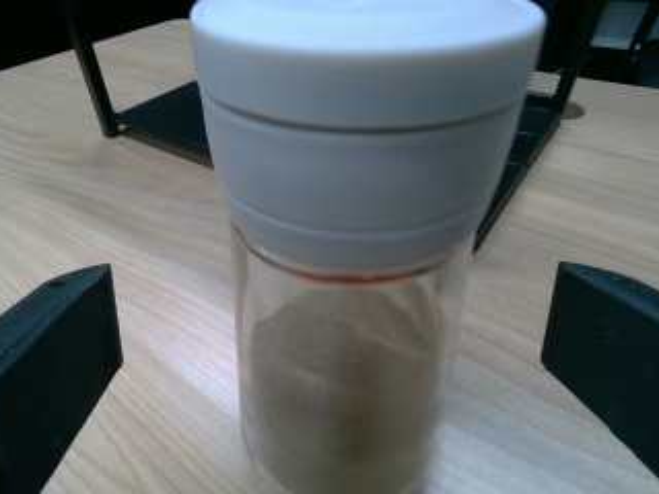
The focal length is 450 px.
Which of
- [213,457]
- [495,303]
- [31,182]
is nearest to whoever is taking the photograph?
[213,457]

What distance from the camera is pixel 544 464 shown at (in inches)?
5.73

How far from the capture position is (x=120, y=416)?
0.151 meters

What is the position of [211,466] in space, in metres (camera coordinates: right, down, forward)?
(-0.038, 0.071, 0.141)

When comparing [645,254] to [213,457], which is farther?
[645,254]

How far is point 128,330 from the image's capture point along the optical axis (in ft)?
0.593

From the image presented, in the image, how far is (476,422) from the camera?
0.155m

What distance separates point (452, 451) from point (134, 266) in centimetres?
15.8

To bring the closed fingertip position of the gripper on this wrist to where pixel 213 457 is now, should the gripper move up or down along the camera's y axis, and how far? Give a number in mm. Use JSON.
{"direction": "down", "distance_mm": 63}

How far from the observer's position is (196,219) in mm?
241

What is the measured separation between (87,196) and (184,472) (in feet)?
0.600

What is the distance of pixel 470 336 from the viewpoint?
18.2 cm

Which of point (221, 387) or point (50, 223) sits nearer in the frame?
point (221, 387)

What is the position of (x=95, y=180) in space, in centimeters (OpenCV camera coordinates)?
(-14.6, -4.2, 26.8)

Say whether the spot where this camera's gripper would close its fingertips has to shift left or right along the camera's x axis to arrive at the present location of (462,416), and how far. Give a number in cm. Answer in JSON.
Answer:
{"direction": "right", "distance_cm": 4.7}

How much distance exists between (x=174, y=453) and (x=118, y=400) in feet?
0.101

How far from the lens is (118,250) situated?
218 mm

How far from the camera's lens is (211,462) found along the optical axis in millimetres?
142

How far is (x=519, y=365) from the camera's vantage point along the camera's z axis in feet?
0.566

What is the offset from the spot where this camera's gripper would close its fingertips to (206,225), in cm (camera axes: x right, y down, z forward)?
(-6.5, -1.8, 12.5)

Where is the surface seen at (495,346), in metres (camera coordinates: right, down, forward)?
(0.063, 0.038, 0.179)

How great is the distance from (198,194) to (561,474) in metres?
0.214

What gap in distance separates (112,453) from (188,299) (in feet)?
0.232

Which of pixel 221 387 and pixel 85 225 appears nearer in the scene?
pixel 221 387

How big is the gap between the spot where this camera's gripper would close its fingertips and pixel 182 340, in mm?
92

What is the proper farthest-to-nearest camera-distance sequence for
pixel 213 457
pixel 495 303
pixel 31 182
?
1. pixel 31 182
2. pixel 495 303
3. pixel 213 457
